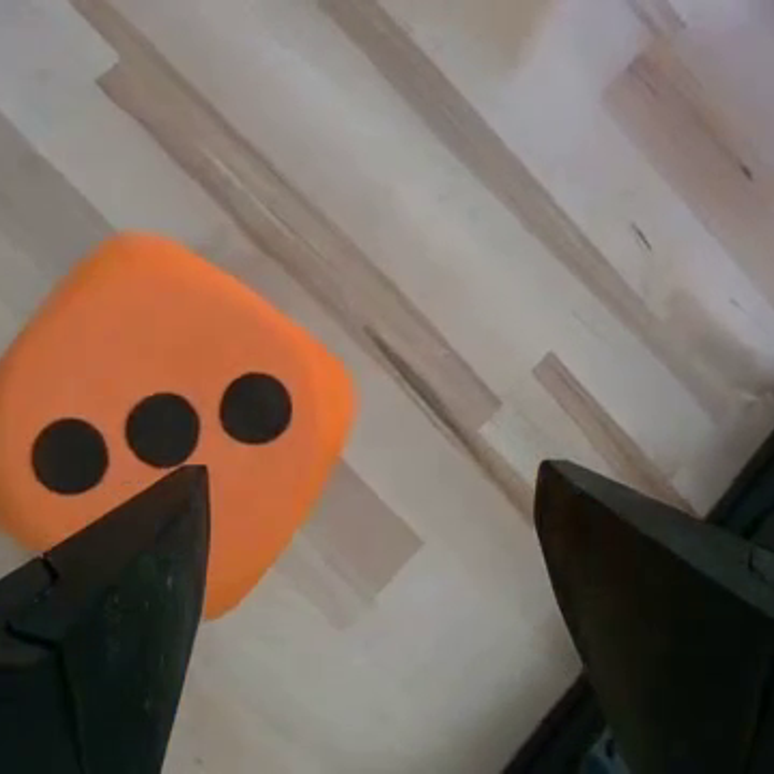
Looking down the gripper's axis, how far ahead of the tips is the orange block (cm)?
5.7 centimeters.
To grab the orange block, do I steer left or right?
Left.
